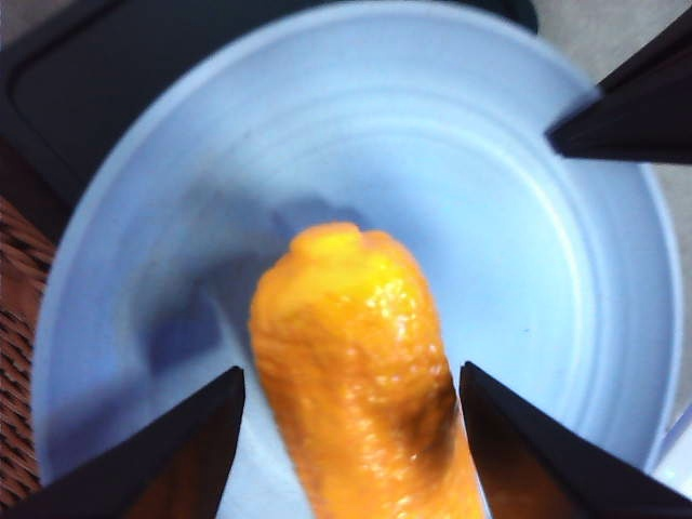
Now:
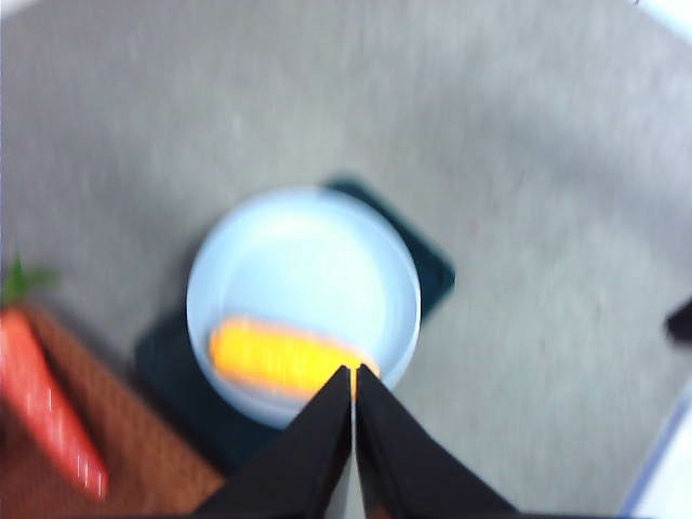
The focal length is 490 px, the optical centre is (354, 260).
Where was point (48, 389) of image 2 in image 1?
out of view
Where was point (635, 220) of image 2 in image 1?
out of view
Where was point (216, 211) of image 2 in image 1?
out of view
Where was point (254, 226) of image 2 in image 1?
out of view
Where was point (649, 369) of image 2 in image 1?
out of view
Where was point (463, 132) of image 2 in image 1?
out of view
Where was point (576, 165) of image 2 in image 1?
out of view
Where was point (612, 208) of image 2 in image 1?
out of view
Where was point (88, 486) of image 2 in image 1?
out of view
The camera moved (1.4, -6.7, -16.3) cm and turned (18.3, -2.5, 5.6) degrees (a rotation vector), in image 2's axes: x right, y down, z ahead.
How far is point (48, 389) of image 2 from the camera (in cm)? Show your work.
In image 1: out of view, so can't triangulate
Depth by eye ≈ 34.7 cm
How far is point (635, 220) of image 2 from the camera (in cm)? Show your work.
In image 1: out of view, so can't triangulate
Depth by eye ≈ 55.6 cm
